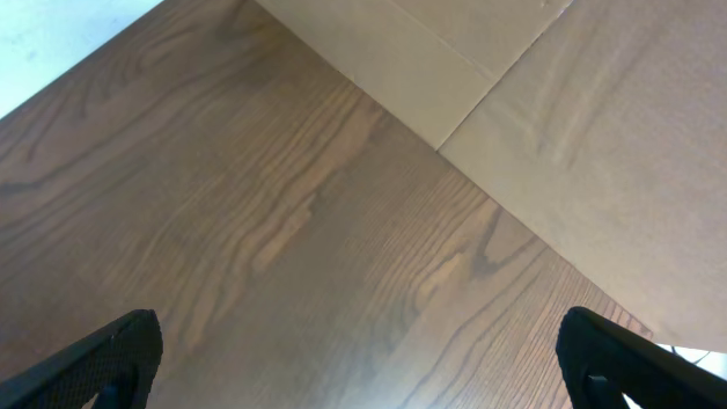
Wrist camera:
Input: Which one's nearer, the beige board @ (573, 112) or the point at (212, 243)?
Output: The beige board @ (573, 112).
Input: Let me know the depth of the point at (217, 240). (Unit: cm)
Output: Approx. 44.8cm.
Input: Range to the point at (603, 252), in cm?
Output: Approx. 43.5cm.
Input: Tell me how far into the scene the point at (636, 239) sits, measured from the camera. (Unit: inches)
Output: Approx. 15.0in.
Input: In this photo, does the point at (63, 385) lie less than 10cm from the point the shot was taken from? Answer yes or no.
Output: Yes.
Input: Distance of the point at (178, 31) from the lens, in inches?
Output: Approx. 19.9in.
